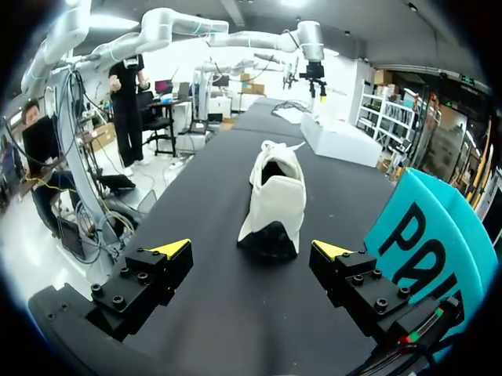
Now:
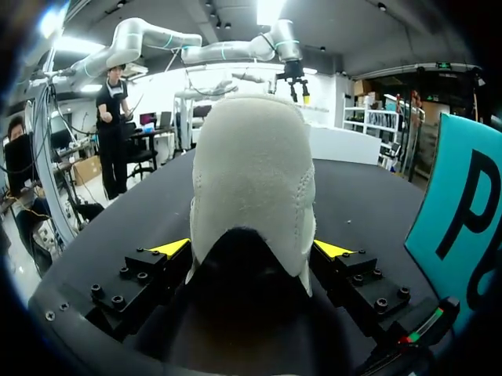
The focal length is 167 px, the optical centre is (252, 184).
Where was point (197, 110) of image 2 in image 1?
[216, 82]
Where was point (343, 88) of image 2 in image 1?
[363, 75]
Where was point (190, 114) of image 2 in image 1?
[209, 85]
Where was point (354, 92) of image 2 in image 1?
[374, 80]
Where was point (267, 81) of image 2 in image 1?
[288, 64]
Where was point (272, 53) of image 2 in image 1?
[296, 50]
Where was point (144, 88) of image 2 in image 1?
[160, 55]
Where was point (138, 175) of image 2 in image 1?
[153, 142]
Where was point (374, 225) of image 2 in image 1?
[350, 223]
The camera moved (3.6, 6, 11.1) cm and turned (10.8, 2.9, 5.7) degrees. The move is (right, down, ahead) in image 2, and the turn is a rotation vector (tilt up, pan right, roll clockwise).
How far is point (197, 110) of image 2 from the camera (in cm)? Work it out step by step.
Same point in image 1: (216, 82)
Lens distortion: too large to triangulate
Estimated depth ≈ 385.3 cm
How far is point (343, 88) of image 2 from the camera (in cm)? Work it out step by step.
Same point in image 1: (363, 75)
Lens distortion: too large to triangulate
Estimated depth ≈ 389.1 cm
